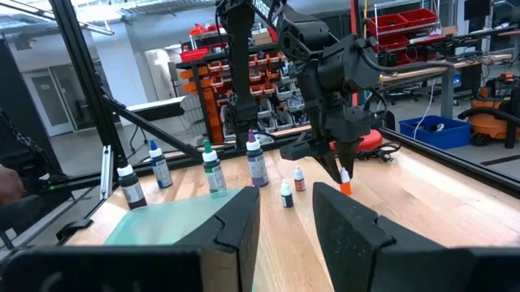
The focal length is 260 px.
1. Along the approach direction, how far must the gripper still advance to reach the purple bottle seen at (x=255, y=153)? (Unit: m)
0.400 m ahead.
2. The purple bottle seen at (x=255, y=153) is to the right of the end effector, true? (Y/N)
N
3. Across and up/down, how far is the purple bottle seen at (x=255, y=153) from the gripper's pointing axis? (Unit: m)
Move the gripper 0.024 m left and 0.144 m down.
